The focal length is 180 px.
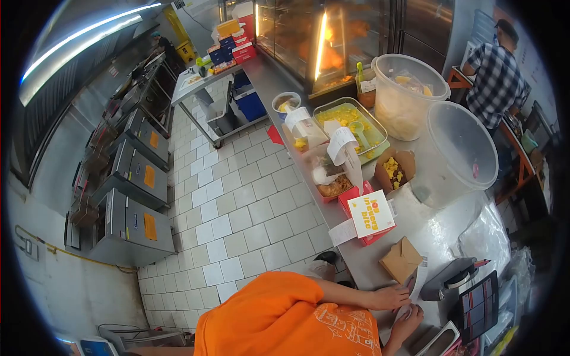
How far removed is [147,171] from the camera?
136.6cm

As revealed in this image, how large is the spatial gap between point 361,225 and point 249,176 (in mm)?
1323

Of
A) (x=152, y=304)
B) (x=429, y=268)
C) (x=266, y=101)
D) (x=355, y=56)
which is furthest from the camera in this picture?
(x=152, y=304)

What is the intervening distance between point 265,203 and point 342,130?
1124mm

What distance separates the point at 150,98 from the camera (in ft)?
8.190

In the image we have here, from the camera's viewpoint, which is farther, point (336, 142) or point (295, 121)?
point (295, 121)

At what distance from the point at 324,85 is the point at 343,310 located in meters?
0.759

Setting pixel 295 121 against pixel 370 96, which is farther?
pixel 370 96

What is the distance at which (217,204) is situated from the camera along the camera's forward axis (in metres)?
1.594

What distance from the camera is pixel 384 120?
603mm

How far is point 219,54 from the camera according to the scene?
113.1 centimetres

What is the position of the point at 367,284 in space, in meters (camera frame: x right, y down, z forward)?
(0.238, 0.315, 0.433)

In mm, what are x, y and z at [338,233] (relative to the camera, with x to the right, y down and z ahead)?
(153, 166, 512)

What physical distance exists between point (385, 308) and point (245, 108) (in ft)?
5.967

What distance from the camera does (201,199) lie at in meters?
1.653

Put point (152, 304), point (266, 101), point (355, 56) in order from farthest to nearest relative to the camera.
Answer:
point (152, 304) → point (266, 101) → point (355, 56)

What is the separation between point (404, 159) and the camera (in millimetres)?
512

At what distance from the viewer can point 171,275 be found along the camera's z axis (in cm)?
129.5

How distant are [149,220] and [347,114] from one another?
1591 mm

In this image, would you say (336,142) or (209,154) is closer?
(336,142)

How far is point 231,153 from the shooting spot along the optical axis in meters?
1.820

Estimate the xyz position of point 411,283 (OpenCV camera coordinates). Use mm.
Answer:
(378, 320, 386)

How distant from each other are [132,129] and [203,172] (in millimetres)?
919
